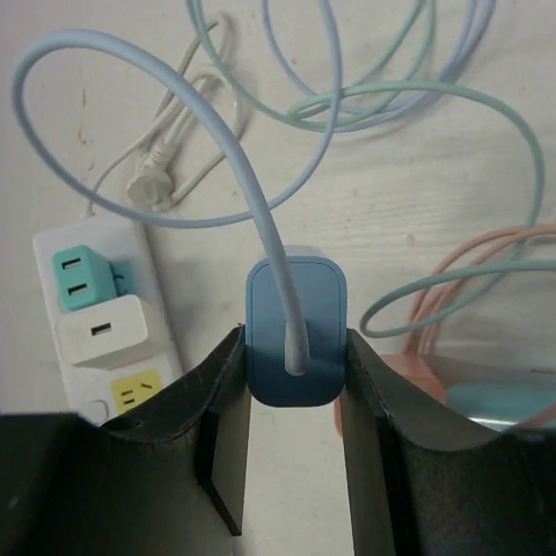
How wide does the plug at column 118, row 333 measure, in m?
0.061 meters

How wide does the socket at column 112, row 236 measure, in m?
0.078 meters

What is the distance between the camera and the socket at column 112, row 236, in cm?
33.2 centimeters

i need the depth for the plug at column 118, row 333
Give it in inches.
10.5 inches

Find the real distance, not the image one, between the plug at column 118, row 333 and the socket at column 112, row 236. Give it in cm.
9.7 centimeters

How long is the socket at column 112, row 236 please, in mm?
120 millimeters

